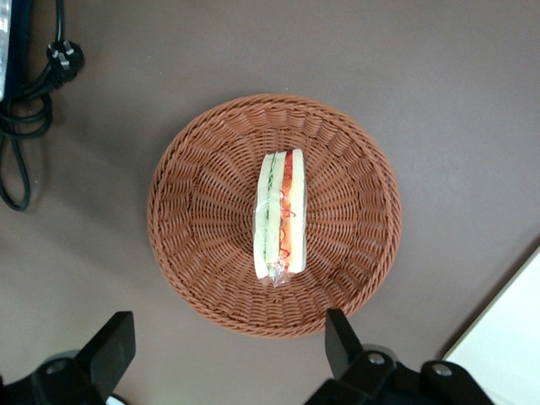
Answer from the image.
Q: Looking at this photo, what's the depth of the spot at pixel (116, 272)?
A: 18.3 inches
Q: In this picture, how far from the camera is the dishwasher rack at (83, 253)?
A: no dishwasher rack in view
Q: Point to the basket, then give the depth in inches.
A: (195, 212), 16.8 inches
